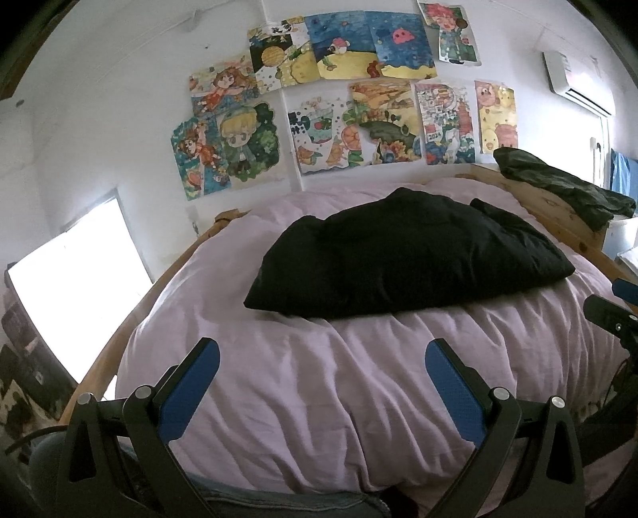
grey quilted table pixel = Not in the image
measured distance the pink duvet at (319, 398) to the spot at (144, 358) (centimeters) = 29.8
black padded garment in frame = YES
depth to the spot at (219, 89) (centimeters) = 72.7
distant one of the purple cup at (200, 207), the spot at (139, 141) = Not in view
